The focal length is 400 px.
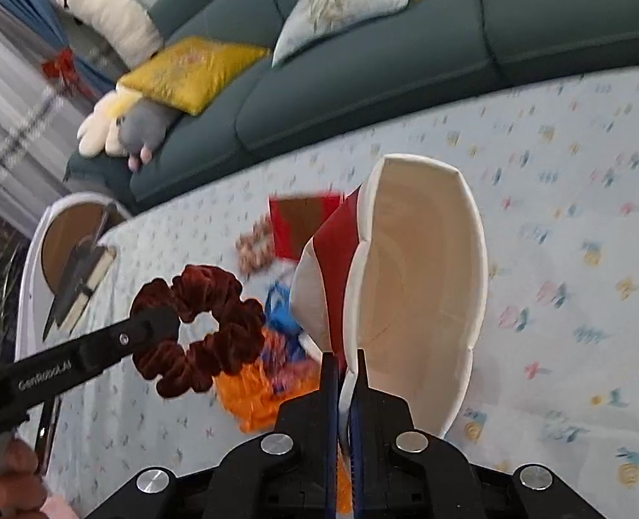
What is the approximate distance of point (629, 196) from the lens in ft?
0.721

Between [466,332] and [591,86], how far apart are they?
0.330 metres

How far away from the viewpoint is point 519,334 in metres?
0.224

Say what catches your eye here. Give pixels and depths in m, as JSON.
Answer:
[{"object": "round side table", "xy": [73, 245], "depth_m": 1.365}]

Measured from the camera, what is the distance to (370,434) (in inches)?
3.37

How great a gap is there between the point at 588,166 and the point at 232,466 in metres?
0.316

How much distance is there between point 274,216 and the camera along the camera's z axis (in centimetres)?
32.1

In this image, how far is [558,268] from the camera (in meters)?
0.230

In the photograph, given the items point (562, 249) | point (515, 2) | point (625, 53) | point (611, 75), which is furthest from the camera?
point (515, 2)

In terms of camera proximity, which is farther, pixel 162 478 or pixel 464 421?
pixel 464 421

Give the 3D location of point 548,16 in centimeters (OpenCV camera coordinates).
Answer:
(41.0, -45.0, 53.9)

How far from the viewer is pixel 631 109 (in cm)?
25.2

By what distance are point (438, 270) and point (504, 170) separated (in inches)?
8.28

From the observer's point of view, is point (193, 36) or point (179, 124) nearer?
point (179, 124)

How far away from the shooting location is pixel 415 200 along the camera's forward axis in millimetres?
141

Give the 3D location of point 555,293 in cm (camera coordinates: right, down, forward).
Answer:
(15.0, 2.1, 22.2)

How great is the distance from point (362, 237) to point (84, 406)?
59.8 centimetres

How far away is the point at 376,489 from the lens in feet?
0.229
